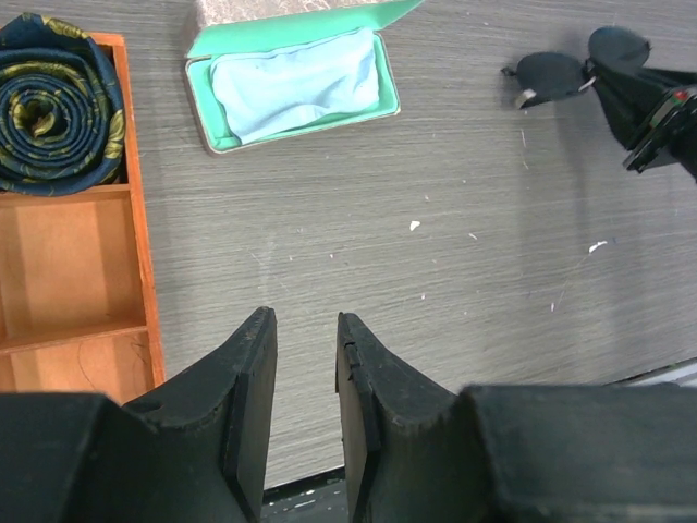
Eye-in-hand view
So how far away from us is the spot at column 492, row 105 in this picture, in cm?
~45 centimetres
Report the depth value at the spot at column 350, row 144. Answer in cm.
~38 centimetres
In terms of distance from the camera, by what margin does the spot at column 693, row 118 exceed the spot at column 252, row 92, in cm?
~5 centimetres
